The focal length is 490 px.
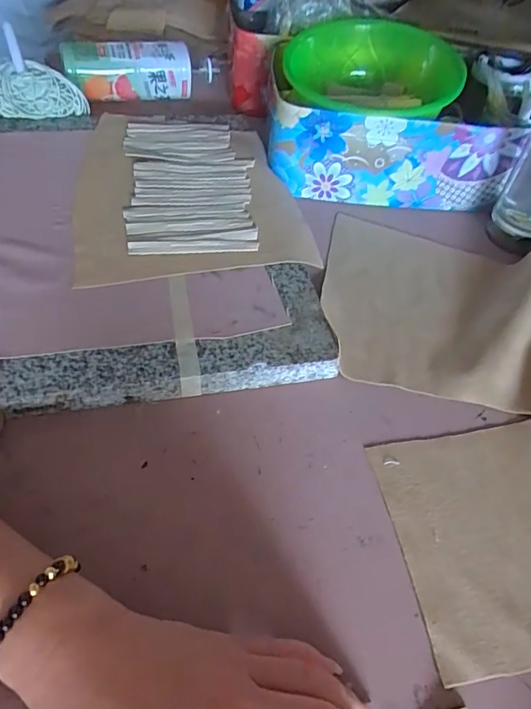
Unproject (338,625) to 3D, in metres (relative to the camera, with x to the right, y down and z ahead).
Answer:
(0.042, 0.158, 0.285)

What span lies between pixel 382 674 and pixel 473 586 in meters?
0.079

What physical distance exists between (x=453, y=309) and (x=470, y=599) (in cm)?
25.0

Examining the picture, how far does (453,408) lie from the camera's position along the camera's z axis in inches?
15.20

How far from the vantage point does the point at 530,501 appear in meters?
0.338

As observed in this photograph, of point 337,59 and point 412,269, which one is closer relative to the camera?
point 412,269

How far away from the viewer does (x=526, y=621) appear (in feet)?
0.955

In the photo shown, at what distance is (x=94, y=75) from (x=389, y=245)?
429 millimetres

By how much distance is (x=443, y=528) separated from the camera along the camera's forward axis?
324 mm

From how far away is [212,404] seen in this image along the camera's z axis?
370 millimetres

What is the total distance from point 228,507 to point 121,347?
0.141 metres

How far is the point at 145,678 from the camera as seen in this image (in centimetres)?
21.8

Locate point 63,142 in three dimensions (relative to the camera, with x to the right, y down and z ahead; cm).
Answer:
(-22.1, -23.3, 53.7)

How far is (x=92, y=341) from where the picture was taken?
0.364m

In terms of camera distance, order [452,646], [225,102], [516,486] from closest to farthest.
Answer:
[452,646] < [516,486] < [225,102]

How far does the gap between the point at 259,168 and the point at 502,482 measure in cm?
38.8

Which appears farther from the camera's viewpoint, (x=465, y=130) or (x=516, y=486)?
(x=465, y=130)

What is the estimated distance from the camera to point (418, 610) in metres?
0.291

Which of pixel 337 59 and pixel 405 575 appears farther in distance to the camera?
pixel 337 59

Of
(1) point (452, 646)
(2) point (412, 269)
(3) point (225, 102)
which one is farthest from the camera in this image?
(3) point (225, 102)

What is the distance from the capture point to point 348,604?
0.958 ft

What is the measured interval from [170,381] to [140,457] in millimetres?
57

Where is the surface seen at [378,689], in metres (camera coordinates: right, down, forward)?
(0.061, 0.182, 0.266)
